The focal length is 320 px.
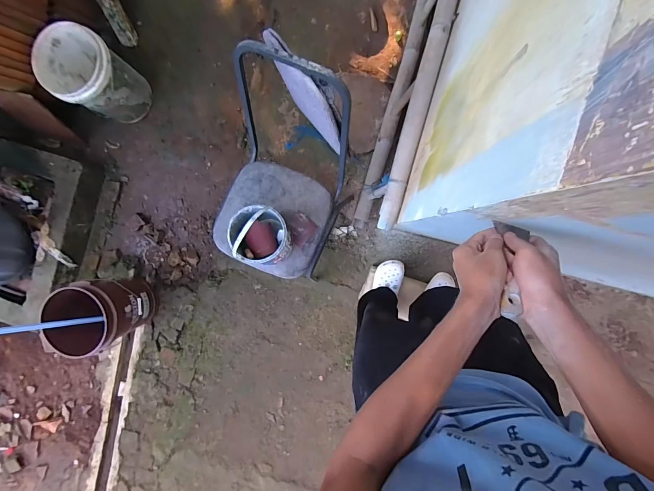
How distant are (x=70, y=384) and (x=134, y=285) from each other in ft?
2.653

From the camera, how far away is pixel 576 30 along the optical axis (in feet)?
0.998

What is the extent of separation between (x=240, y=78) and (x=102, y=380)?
5.701 ft

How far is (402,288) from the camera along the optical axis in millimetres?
1378

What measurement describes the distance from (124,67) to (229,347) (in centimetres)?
142.3

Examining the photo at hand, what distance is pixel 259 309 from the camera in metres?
1.649

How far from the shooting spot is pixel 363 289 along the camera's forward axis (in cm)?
143.3

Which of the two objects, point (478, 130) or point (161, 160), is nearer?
point (478, 130)

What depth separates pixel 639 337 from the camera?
1492 mm

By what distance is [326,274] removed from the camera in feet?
5.278

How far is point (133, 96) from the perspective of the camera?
59.65 inches

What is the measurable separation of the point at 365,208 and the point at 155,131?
45.54 inches

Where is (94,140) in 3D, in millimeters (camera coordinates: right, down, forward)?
(-1192, -538, 1626)

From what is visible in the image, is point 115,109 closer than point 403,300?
No

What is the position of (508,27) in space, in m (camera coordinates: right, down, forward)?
(0.290, -0.348, 0.506)

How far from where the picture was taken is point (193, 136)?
5.379 ft

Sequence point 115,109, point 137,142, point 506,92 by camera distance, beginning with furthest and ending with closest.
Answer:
1. point 137,142
2. point 115,109
3. point 506,92

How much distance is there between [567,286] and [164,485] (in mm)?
2265

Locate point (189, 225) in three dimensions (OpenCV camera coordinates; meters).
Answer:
(-0.736, -0.107, 1.690)

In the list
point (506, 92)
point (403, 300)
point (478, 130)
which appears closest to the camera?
point (506, 92)

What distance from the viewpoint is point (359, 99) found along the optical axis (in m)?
1.525

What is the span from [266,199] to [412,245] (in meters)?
0.751
